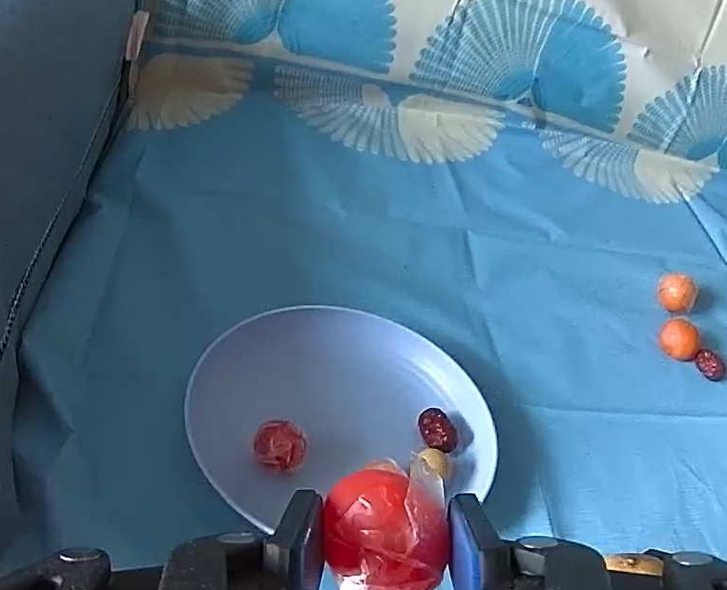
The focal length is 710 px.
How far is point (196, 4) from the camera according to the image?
0.704 m

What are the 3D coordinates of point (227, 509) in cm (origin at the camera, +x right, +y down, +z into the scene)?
(-7.6, 11.8, 37.8)

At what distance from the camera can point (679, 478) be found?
18.68 inches

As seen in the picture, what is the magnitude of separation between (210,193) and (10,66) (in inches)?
8.57

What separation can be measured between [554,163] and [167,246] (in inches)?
17.79

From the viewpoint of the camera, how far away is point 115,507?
1.173ft

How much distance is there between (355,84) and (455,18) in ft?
0.443

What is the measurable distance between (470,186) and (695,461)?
1.166 feet

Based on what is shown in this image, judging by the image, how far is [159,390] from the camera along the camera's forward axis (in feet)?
1.430

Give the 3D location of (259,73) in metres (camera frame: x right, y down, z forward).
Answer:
(-0.117, -0.246, 0.758)

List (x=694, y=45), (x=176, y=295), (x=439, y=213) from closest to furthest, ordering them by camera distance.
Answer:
1. (x=176, y=295)
2. (x=439, y=213)
3. (x=694, y=45)

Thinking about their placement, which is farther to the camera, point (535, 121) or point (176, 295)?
point (535, 121)

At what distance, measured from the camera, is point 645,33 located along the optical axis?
0.772 m

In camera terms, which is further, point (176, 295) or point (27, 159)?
point (176, 295)

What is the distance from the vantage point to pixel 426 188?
2.272ft

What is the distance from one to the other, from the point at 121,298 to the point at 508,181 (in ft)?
1.392

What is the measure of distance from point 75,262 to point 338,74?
389mm

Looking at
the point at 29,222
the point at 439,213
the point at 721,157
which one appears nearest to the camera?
the point at 29,222

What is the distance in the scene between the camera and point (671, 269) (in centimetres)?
68.0

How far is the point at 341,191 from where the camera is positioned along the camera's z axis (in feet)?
2.153

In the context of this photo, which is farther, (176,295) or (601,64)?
(601,64)

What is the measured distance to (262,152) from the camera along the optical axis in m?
0.679

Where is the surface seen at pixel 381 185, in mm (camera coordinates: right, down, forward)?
(17, -106, 680)
